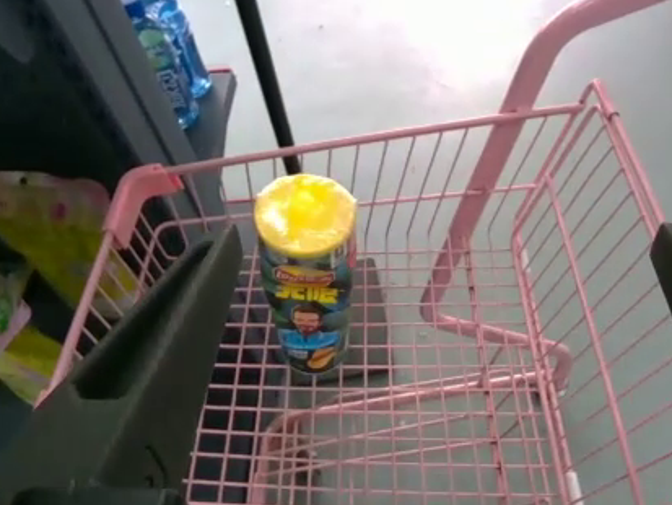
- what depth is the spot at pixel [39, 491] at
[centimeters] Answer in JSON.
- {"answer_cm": 6.7}
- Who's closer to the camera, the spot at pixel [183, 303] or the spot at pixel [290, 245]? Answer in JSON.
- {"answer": "spot at pixel [183, 303]"}
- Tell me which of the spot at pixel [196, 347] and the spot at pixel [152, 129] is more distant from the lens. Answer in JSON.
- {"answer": "spot at pixel [152, 129]"}
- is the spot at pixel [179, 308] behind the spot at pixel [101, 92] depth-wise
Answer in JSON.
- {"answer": false}
